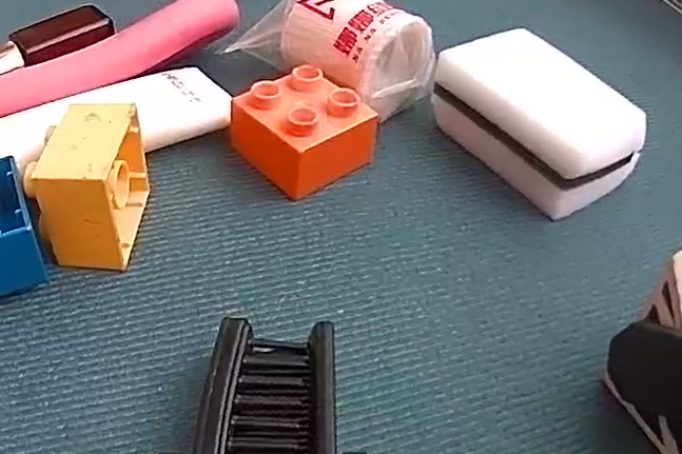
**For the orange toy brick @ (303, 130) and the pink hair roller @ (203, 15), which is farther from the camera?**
the pink hair roller

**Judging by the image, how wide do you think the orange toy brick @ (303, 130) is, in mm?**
approx. 37 mm

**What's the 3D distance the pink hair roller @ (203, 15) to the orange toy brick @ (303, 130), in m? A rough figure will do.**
approx. 0.07 m

